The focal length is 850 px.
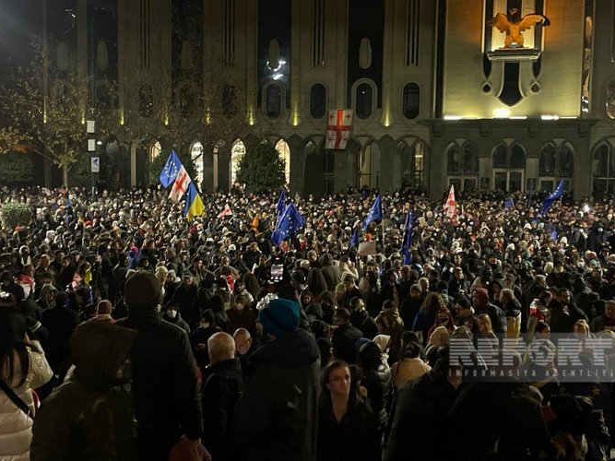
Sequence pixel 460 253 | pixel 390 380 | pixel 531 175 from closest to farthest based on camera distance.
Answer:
1. pixel 390 380
2. pixel 460 253
3. pixel 531 175

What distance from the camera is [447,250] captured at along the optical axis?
19.1 meters

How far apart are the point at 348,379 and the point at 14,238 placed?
642 inches

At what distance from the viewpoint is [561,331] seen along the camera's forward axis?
9726 mm

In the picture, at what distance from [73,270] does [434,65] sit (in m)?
38.7

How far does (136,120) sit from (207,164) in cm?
510

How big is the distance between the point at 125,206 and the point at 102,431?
26.1 metres

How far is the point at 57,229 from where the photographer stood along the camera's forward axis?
71.5ft

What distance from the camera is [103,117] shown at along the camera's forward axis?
51.1m

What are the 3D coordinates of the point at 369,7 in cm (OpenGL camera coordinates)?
(364, 1315, -5018)

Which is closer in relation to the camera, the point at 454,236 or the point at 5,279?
the point at 5,279

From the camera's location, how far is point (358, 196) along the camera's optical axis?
42.0 m

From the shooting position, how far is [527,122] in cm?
4699

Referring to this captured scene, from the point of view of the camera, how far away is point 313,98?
51289 millimetres

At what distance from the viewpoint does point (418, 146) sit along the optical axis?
50.8 m

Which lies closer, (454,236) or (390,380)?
(390,380)

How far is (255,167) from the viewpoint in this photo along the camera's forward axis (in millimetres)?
48023

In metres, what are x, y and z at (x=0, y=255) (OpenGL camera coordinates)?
(-5.19, -0.43, -14.16)

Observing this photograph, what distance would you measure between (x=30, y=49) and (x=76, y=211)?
1228 inches

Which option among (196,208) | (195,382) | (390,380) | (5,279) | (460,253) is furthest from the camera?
(196,208)

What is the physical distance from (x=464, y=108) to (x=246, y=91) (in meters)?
12.9

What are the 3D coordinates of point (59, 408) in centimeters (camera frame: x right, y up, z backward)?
(-112, -81, -379)
